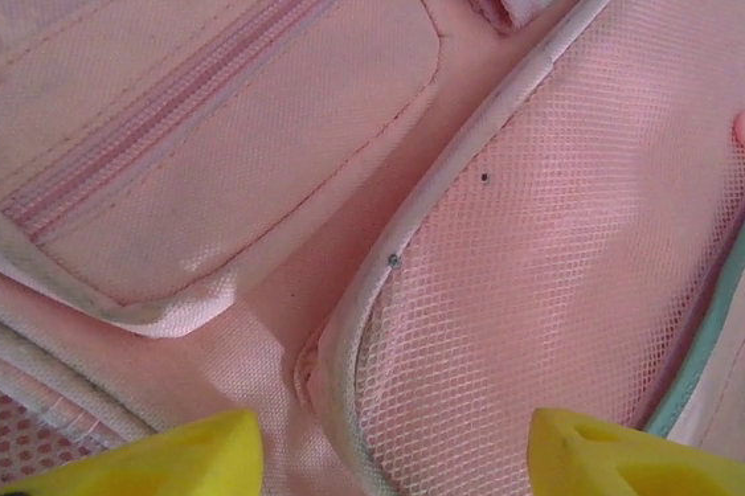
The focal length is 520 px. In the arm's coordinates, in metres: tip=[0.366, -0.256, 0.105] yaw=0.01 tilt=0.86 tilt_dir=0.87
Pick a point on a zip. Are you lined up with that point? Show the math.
Zip: at (65, 180)
Spot straight below the gripper: (356, 426)
Gap right in the image ≈ -0.053 m
Gap up in the image ≈ 0.048 m
Image right, in the arm's axes = (cos(yaw), sin(yaw)) = (cos(0.01), sin(0.01)) = (1.000, 0.010)
Image up, in the arm's axes = (-sin(yaw), cos(yaw)) = (-0.010, 1.000)
Move = gap right × image right + gap up × image up = -0.053 × (1.000, 0.010) + 0.048 × (-0.010, 1.000) = (-0.053, 0.047) m
New position = tip + move = (0.366, -0.256) + (-0.053, 0.047) = (0.313, -0.209) m
Distance to move = √((-0.053)² + 0.047²) = 0.071 m
Lined up (within 0.02 m)? 0.071 ≥ 0.02, so no
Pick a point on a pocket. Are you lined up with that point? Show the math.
Pocket: at (195, 143)
Spot straight below the gripper: (356, 426)
Gap right in the image ≈ -0.028 m
Gap up in the image ≈ 0.059 m
Image right, in the arm's axes = (cos(yaw), sin(yaw)) = (cos(0.01), sin(0.01)) = (1.000, 0.010)
Image up, in the arm's axes = (-sin(yaw), cos(yaw)) = (-0.010, 1.000)
Move = gap right × image right + gap up × image up = -0.028 × (1.000, 0.010) + 0.059 × (-0.010, 1.000) = (-0.029, 0.059) m
New position = tip + move = (0.366, -0.256) + (-0.029, 0.059) = (0.337, -0.197) m
Distance to move = √((-0.029)² + 0.059²) = 0.066 m
Lined up (within 0.02 m)? 0.066 ≥ 0.02, so no
